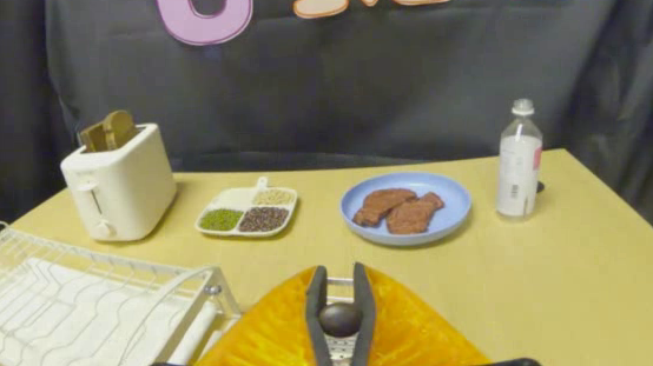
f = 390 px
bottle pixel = (x=520, y=161)
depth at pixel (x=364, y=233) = 540 mm
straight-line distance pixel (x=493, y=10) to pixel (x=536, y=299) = 661 mm
